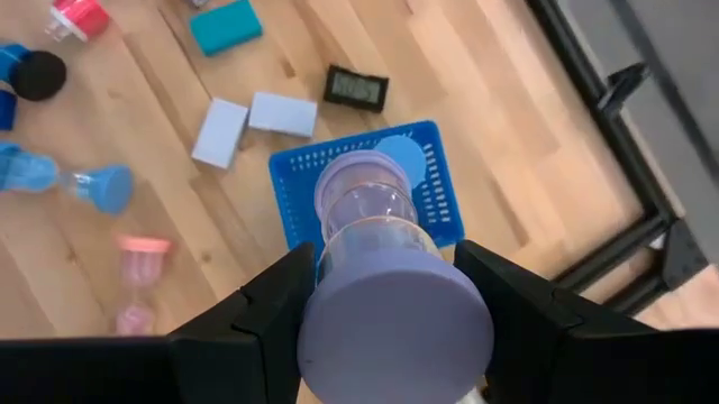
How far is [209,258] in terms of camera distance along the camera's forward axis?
1.150ft

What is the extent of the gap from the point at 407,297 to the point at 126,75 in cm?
38.9

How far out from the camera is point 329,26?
0.384 metres

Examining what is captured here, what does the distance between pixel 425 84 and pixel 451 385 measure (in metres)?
0.355

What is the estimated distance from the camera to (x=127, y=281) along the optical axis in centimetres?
31.5

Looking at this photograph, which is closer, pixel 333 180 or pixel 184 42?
pixel 333 180

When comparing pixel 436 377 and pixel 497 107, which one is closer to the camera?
pixel 436 377

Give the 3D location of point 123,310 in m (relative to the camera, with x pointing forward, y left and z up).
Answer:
(0.338, 0.218, -0.104)

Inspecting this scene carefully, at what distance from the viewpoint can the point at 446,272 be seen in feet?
0.249

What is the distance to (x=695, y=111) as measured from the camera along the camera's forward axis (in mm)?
1407

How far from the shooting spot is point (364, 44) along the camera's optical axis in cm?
38.7

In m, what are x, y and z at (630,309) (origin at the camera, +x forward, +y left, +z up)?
(0.385, -0.290, -0.117)

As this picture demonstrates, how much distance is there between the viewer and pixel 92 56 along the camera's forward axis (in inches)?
13.77

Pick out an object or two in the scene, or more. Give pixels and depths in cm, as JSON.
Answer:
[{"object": "timer", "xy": [382, 293], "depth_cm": 7.5}, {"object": "blue bin", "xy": [290, 193], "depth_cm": 31.7}]

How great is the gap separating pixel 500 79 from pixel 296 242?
0.941 ft

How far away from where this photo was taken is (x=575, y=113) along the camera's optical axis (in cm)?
41.4

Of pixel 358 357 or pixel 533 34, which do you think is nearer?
pixel 358 357

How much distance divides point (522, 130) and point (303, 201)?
25.6cm
